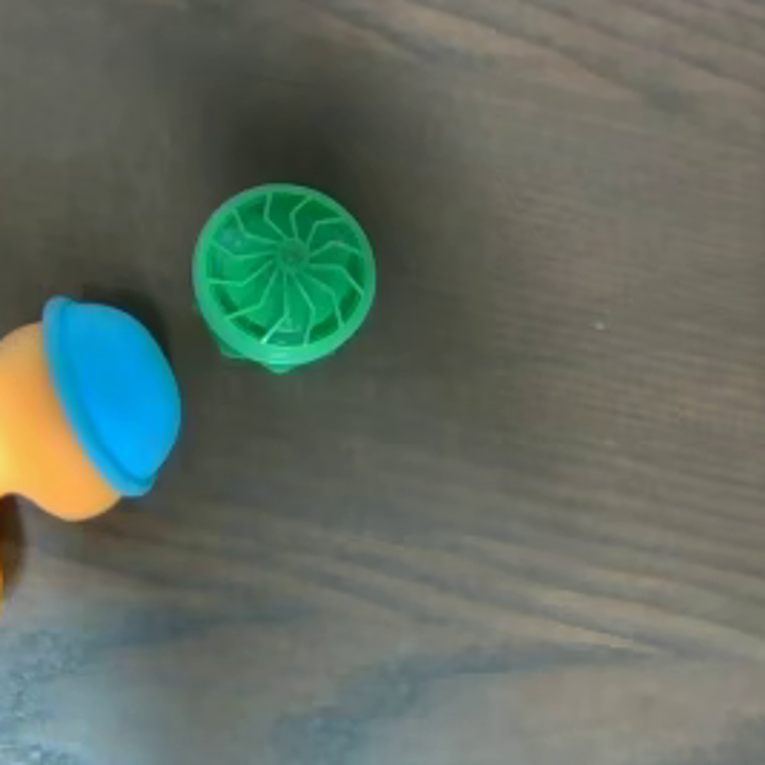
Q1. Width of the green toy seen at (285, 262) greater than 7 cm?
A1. no

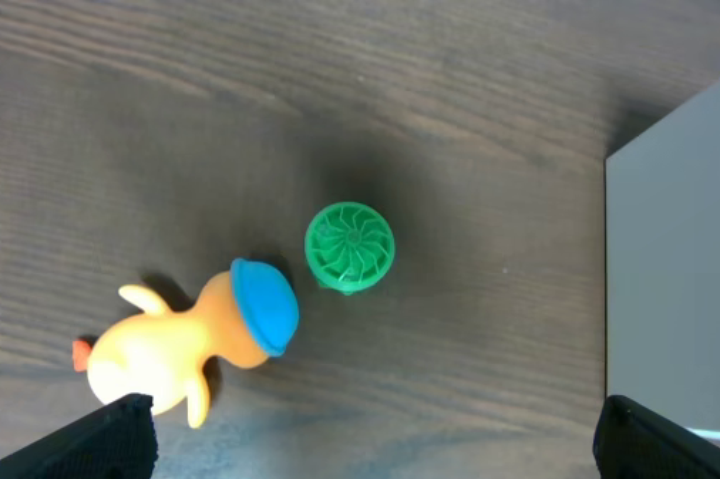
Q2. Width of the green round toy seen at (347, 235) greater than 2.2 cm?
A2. yes

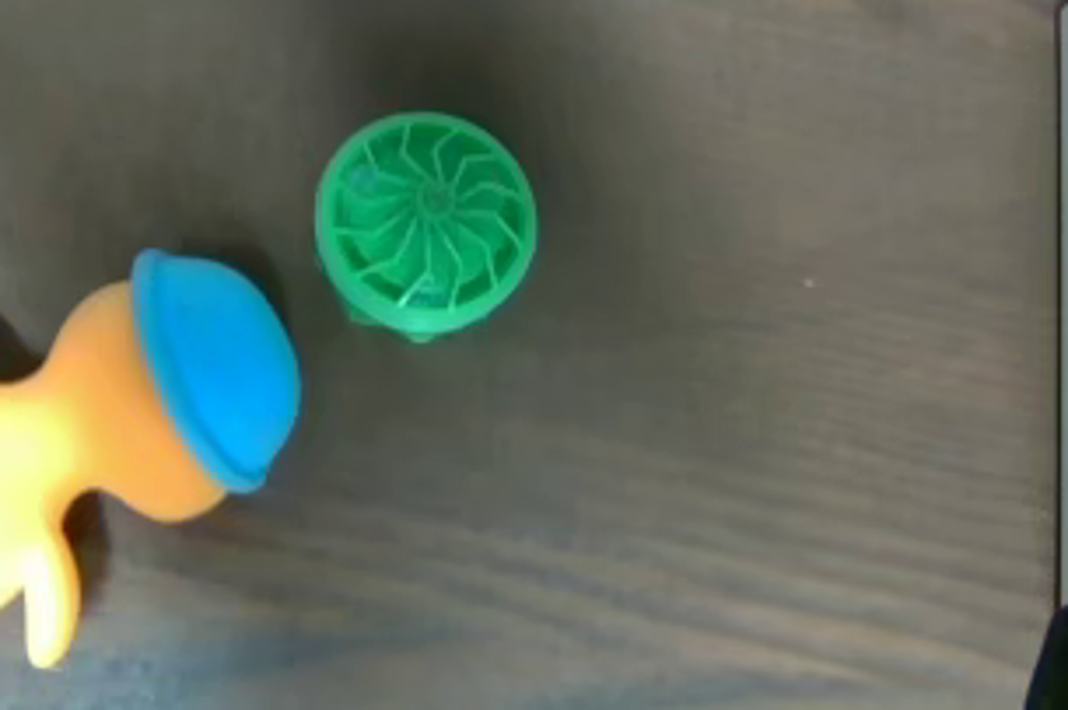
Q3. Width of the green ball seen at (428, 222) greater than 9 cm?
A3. no

